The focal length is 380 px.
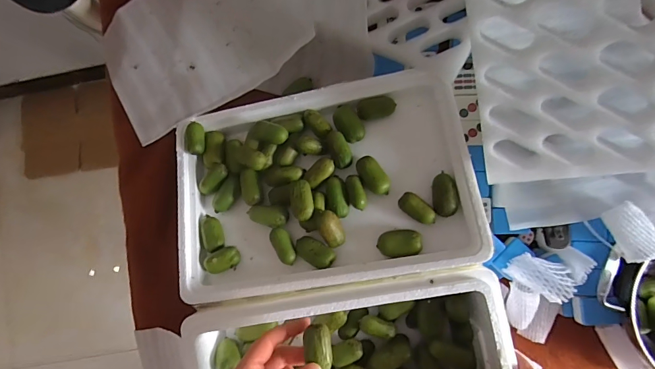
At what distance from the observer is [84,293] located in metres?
1.089

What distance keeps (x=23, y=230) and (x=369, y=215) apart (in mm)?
1205

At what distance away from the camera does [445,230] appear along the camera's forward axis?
0.416 m

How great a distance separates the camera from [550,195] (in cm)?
41.2

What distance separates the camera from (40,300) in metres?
1.109

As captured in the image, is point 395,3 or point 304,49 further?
point 304,49

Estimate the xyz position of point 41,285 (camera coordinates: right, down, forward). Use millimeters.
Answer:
(-843, 298, 1119)

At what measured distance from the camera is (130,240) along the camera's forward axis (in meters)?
0.528

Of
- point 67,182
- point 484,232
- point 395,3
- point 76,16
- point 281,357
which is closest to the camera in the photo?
point 281,357

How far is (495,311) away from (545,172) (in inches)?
5.92

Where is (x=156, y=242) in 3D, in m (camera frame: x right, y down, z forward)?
(-0.235, 0.080, 0.524)

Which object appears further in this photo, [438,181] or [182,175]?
[182,175]

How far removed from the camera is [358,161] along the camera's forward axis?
1.461 ft

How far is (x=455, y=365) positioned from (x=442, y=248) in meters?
0.153

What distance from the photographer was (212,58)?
0.503 meters

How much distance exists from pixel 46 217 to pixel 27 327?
1.036ft

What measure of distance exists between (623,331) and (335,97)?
438mm

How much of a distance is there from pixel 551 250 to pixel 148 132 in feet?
1.691

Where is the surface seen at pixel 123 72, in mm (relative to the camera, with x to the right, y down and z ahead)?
(-278, -153, 518)

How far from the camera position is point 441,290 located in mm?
384

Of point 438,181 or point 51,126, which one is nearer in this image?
point 438,181

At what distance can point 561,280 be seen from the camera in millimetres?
402

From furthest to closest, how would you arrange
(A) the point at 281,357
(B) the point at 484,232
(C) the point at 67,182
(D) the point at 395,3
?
1. (C) the point at 67,182
2. (D) the point at 395,3
3. (B) the point at 484,232
4. (A) the point at 281,357
